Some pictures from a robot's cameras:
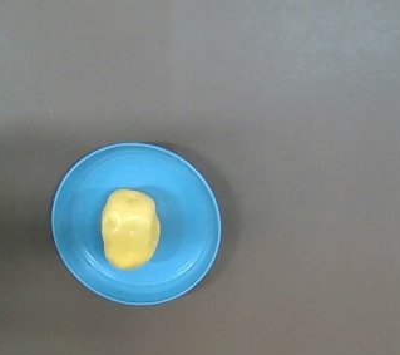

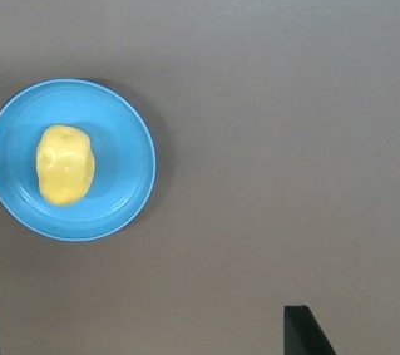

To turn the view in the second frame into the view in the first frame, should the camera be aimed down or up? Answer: up
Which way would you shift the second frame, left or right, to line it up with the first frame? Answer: right
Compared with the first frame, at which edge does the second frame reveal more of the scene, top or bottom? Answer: bottom
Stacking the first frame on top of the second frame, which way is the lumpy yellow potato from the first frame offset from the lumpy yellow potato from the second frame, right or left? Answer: right
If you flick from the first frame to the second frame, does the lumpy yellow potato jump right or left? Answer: left
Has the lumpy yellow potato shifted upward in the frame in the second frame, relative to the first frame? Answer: yes
